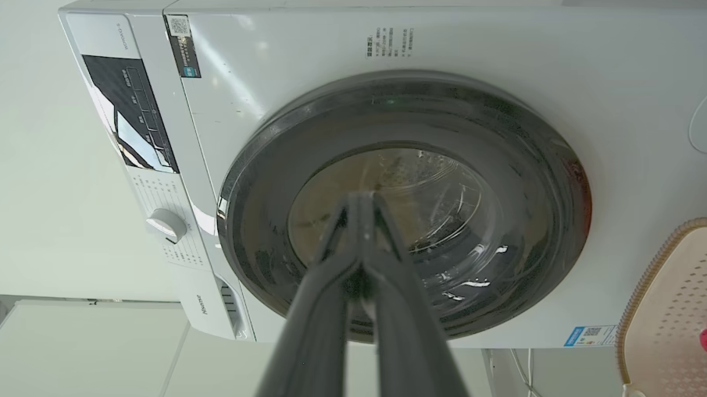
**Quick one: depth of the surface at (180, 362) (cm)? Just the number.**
137.6

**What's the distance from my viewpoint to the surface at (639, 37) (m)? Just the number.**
0.371

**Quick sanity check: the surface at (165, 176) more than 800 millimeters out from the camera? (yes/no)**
No.

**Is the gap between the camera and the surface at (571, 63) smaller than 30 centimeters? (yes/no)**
No.

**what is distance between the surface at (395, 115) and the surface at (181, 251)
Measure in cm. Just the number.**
40.3

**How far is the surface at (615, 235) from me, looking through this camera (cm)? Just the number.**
54.2

